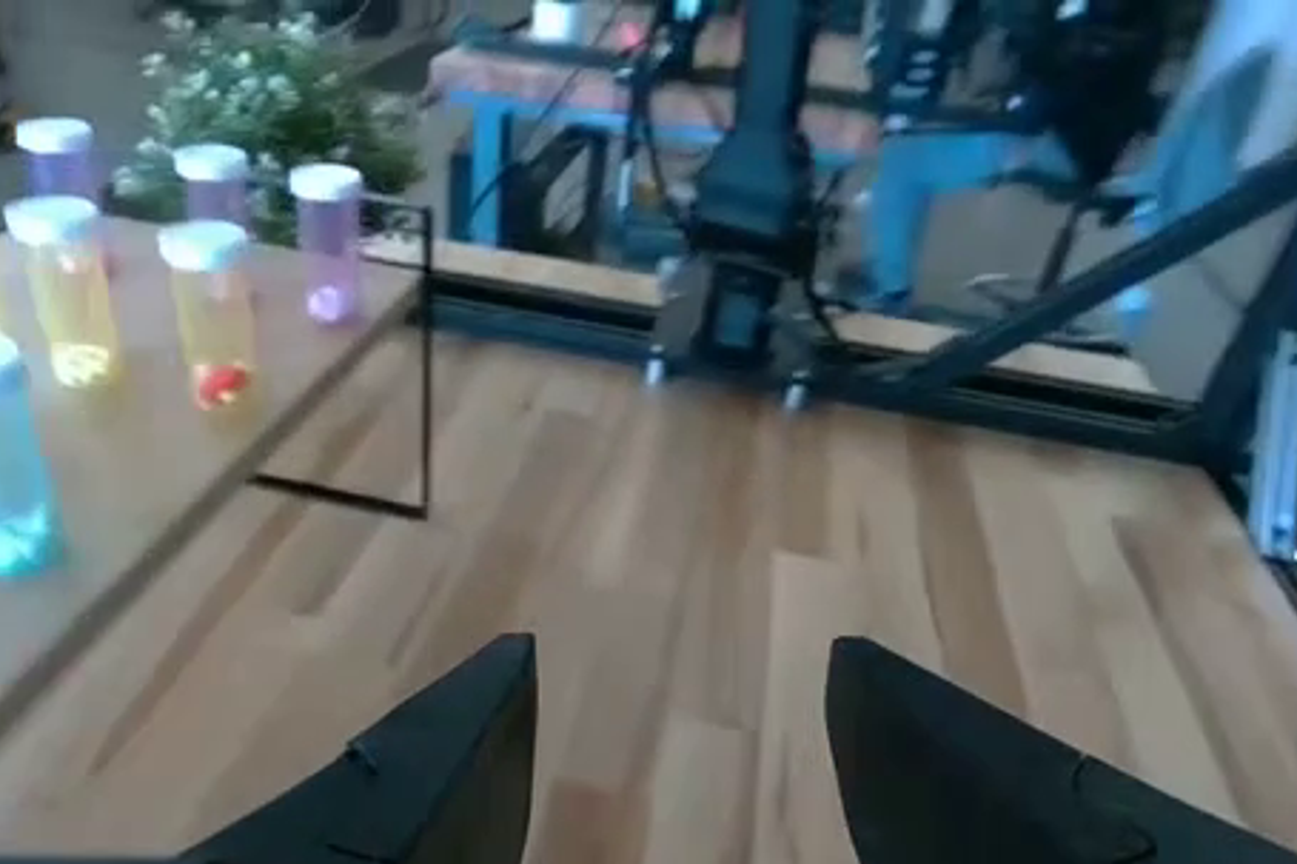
The distance between the lens and the pink bottle located at <329, 183> is 35.6 cm.
The width across the yellow bottle located at <55, 223> works out to 2.3 cm.
Based on the photo, the length of the yellow bottle located at <55, 223> is estimated at 6.3 cm.
